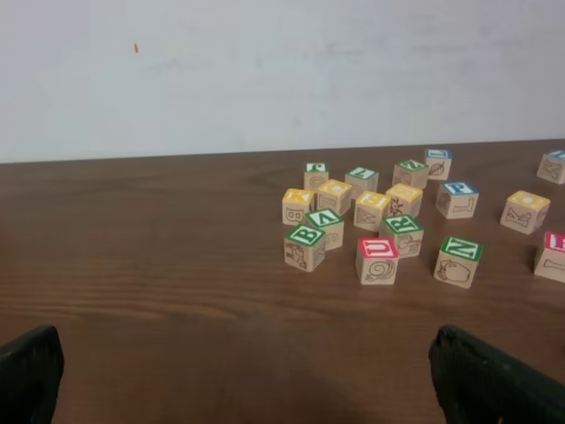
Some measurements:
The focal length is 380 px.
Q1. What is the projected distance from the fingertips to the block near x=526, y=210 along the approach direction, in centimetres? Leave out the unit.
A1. 27.0

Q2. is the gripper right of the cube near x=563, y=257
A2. No

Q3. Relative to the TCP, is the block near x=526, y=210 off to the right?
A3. Yes

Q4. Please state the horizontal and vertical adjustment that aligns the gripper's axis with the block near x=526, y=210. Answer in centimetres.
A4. right: 28.3, then down: 9.1

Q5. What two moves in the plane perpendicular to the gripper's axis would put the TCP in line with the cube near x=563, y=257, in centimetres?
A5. right: 26.7, then down: 10.0

